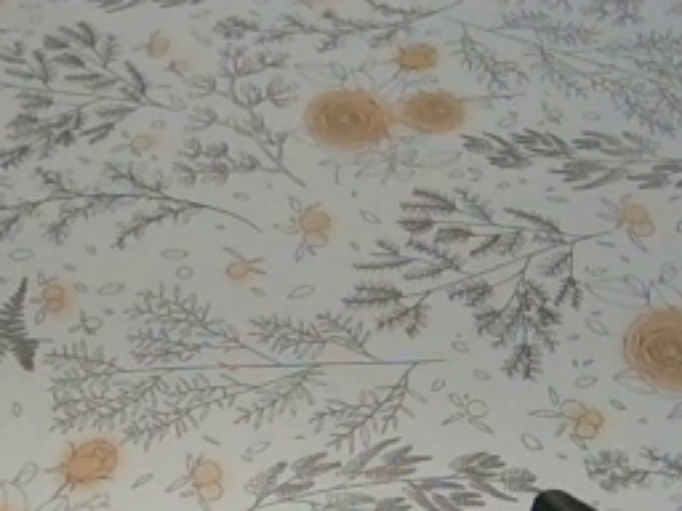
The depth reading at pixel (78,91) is 51.3 cm.
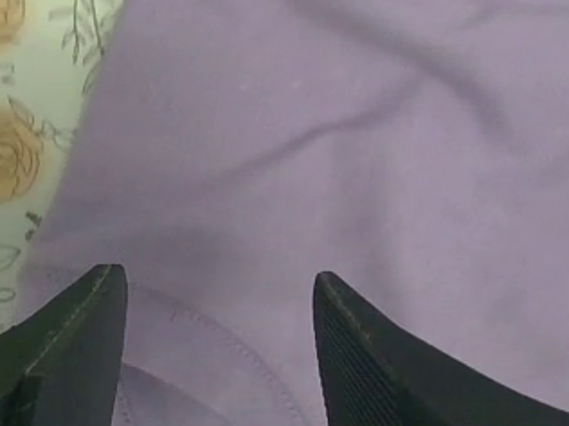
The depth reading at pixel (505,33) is 20.8 cm.
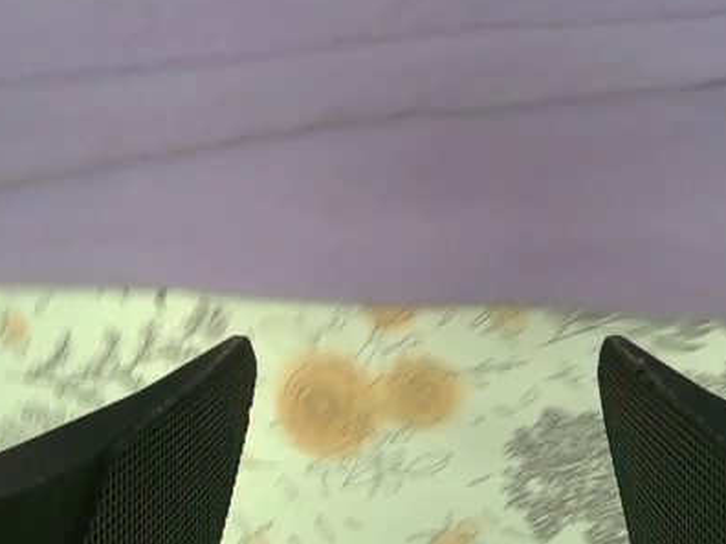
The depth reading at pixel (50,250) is 33.2 cm.
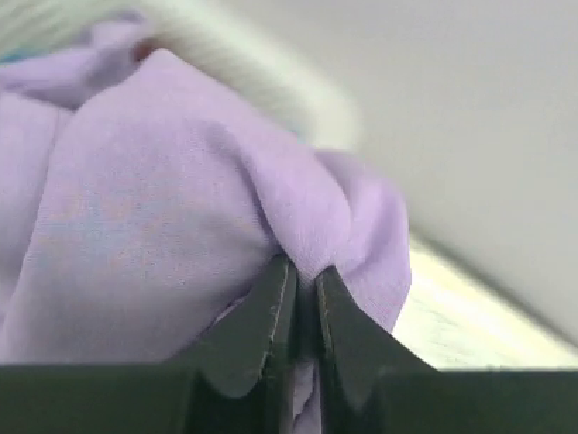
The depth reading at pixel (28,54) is 44.1 cm.
